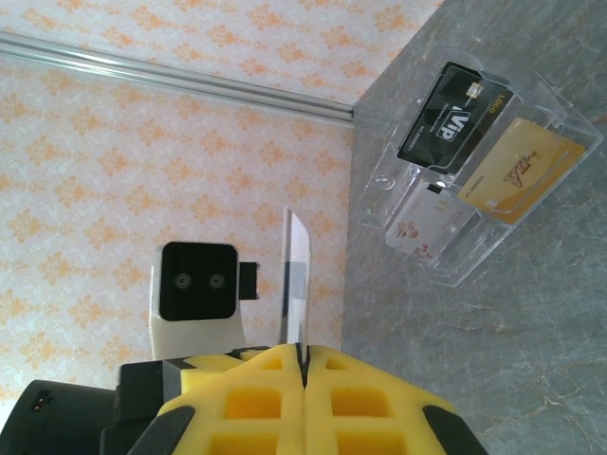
To get to the black VIP card at column 465, row 103, does the white card at column 431, row 218 need to travel up or down in the frame?
Up

Name the horizontal side of the gripper, as seen in the picture, where the white card at column 431, row 218 is.
Right

Which side of the frame must the black VIP card at column 465, row 103 be shifted toward so it is in line with the gripper?
Left

If the gripper moves 60cm straight forward, do its fingertips overshoot the position level with the white card at column 431, row 218? (Y/N)
Y

